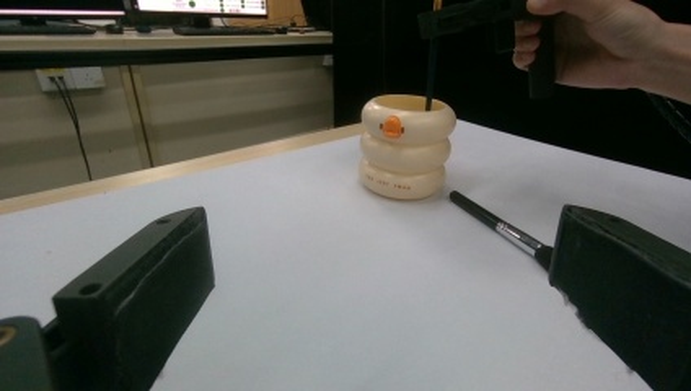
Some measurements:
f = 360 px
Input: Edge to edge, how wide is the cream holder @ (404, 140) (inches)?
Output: 3.8 in
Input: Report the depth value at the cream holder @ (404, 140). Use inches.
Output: 14.0 in
